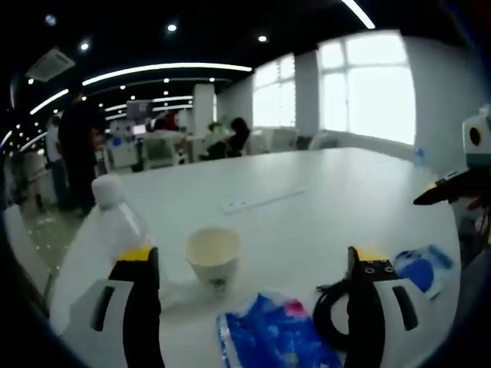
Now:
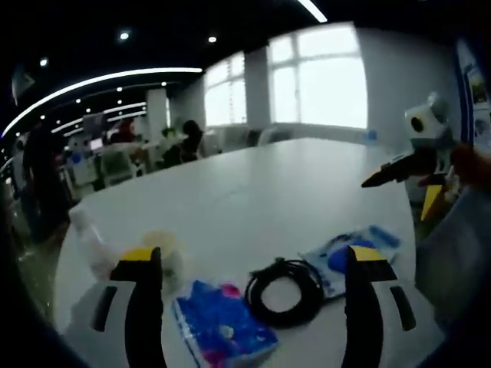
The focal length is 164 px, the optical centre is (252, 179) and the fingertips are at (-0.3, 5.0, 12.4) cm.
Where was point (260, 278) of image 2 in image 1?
[329, 294]
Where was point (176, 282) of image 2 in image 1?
[225, 292]
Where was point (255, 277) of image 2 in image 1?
[325, 293]
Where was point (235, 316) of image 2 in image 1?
[300, 339]
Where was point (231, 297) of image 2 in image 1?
[295, 317]
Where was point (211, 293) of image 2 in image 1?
[273, 311]
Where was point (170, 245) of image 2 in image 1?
[227, 249]
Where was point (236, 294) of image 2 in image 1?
[301, 313]
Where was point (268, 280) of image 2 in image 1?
[337, 296]
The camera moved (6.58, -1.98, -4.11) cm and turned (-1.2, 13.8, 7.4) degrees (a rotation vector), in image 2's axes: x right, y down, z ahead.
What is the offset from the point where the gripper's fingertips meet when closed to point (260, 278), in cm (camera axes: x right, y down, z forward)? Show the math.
In image 1: (329, 294)
Lens distortion: too large to triangulate
Depth by eye ≈ 21.9 cm
Right of the camera ≈ 1.3 cm
Down from the camera ≈ 15.3 cm
Offset = (right, down, depth) - fingertips = (1.3, 15.3, 21.9) - (-0.3, 5.0, 12.4) = (1.6, 10.3, 9.5) cm
Would closing now pinch that exact spot? no
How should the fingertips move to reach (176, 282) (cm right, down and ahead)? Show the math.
In image 1: (225, 292)
Lens distortion: too large to triangulate
Depth by eye ≈ 20.5 cm
Right of the camera ≈ -12.2 cm
Down from the camera ≈ 16.7 cm
Offset = (right, down, depth) - fingertips = (-12.2, 16.7, 20.5) - (-0.3, 5.0, 12.4) = (-11.9, 11.7, 8.1) cm
Would closing now pinch that exact spot? no
